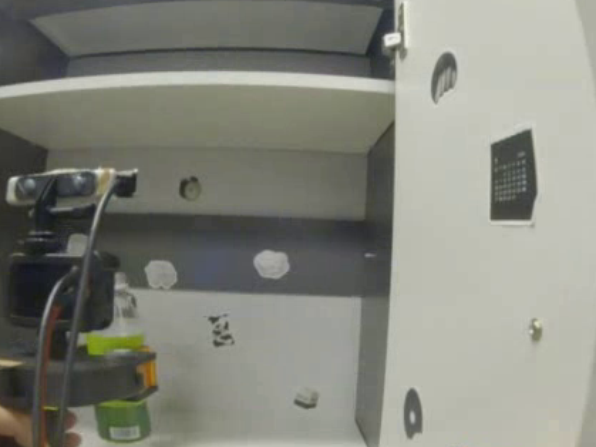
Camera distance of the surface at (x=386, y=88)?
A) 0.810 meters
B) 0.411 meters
B) 0.411 meters
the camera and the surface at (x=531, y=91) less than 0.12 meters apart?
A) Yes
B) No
B) No
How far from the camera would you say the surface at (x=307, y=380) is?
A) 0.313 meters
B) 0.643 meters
B) 0.643 meters
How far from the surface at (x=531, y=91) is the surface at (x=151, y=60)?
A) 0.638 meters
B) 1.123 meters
A) 0.638 meters
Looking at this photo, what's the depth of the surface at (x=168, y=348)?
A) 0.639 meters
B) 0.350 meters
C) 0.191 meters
A) 0.639 meters
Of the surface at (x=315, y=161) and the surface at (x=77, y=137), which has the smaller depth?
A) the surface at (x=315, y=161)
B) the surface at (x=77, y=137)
B) the surface at (x=77, y=137)
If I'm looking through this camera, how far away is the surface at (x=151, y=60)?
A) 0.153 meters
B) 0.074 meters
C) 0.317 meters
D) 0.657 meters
D) 0.657 meters
